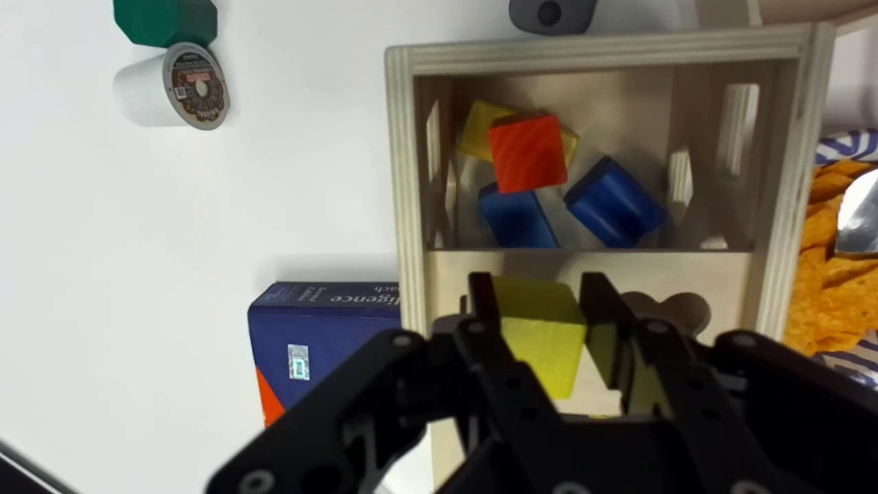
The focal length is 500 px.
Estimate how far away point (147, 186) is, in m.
0.352
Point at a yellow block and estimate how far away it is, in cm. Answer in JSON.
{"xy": [541, 343], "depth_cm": 15.2}
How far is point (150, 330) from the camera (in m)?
0.391
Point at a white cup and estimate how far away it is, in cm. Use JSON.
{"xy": [148, 89], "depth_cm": 28.3}
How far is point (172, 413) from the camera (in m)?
0.416
